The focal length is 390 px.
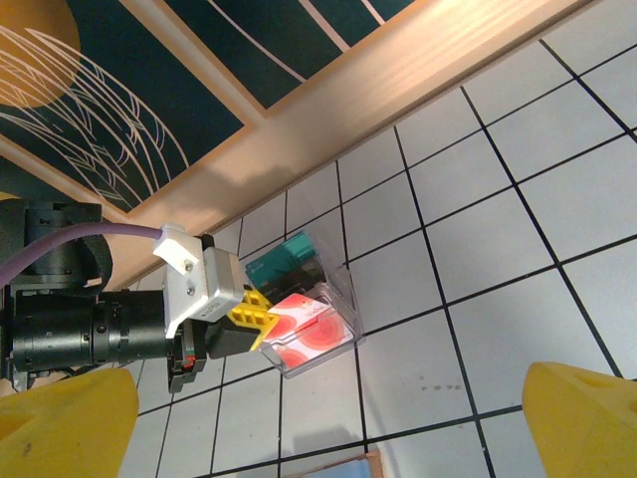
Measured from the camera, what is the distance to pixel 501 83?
1.555 feet

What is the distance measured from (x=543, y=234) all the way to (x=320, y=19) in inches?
14.53

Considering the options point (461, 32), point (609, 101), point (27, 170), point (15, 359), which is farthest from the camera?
point (27, 170)

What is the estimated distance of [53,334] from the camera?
272 millimetres

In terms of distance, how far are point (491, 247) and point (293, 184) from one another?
37.3 cm

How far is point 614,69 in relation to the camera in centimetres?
38.7

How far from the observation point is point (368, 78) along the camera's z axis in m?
0.55

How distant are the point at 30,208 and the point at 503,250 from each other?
1.259 ft

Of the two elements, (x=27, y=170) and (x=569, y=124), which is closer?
(x=569, y=124)

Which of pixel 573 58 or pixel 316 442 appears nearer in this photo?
pixel 316 442

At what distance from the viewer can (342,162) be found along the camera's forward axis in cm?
58.8

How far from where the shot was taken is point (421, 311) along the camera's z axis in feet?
1.24

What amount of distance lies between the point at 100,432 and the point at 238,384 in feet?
1.38

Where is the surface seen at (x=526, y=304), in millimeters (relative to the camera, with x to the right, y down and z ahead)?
(171, 50, 322)

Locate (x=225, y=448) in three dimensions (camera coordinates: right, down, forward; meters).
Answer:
(-0.104, 0.230, 0.436)

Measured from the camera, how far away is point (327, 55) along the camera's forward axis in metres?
0.53

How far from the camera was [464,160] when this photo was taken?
44.5 cm

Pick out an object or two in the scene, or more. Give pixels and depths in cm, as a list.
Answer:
- red circle [321,321]: 39.8 cm
